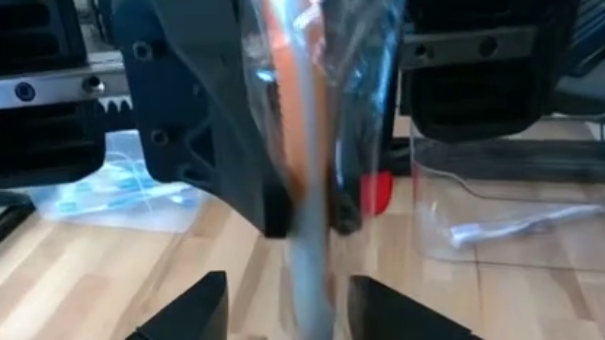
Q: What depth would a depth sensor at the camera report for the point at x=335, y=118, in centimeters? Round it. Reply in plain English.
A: The camera's distance to the point at x=335, y=118 comes out to 9 cm.
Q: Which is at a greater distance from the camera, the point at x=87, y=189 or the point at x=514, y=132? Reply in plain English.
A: Of the pair the point at x=87, y=189 and the point at x=514, y=132, the one farther out is the point at x=87, y=189.
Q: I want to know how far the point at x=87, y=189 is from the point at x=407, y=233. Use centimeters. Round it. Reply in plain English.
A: A string stretched from the point at x=87, y=189 to the point at x=407, y=233 would measure 38 cm.
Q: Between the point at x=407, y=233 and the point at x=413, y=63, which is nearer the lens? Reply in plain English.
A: From the camera's viewpoint, the closer of the point at x=413, y=63 and the point at x=407, y=233 is the point at x=413, y=63.
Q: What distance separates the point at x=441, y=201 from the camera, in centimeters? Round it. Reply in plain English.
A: The distance from the camera to the point at x=441, y=201 is 56 cm.
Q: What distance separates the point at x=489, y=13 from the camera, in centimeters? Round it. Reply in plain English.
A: The camera depth at the point at x=489, y=13 is 16 cm.
